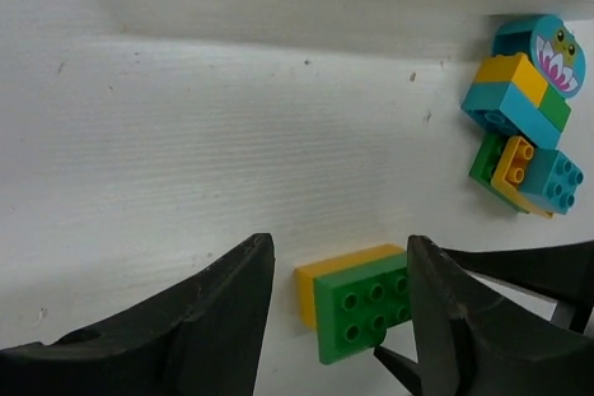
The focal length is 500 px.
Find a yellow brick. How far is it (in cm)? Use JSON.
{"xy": [308, 273], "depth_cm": 25.8}
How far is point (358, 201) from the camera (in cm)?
28.3
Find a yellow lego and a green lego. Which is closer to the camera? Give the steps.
Yellow lego: at (514, 69), depth ≈ 29.9 cm
Green lego: at (361, 301), depth ≈ 24.5 cm
Depths: 24.5 < 29.9
Answer: green lego
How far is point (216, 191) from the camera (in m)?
0.236
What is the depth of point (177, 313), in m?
0.086
